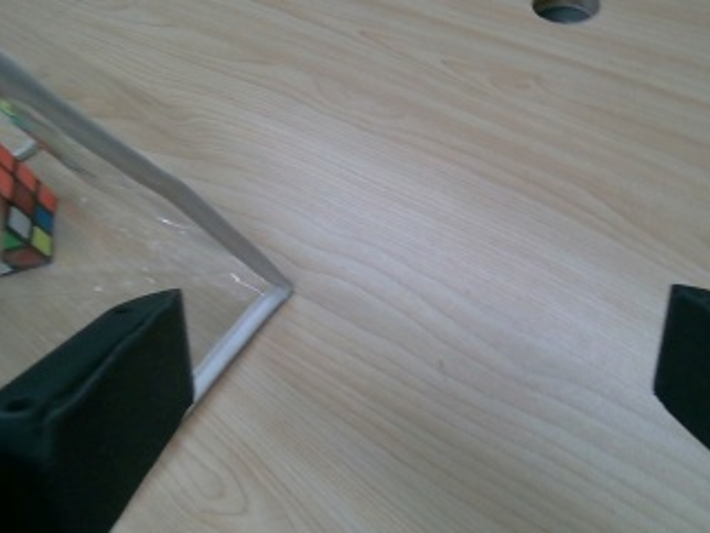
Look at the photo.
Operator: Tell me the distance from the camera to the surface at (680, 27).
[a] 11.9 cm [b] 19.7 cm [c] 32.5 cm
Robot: [c] 32.5 cm
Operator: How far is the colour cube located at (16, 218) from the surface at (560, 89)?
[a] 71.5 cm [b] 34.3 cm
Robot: [b] 34.3 cm
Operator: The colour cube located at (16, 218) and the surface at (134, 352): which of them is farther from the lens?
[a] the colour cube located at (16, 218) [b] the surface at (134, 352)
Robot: [a] the colour cube located at (16, 218)
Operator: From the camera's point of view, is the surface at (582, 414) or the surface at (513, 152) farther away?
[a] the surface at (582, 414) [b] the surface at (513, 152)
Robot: [b] the surface at (513, 152)
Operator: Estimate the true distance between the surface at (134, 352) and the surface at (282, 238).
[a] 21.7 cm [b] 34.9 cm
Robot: [a] 21.7 cm
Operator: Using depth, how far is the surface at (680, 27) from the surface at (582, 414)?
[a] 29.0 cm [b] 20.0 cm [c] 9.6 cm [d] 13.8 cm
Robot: [a] 29.0 cm
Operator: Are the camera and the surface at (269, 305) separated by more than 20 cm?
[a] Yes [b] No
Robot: [a] Yes
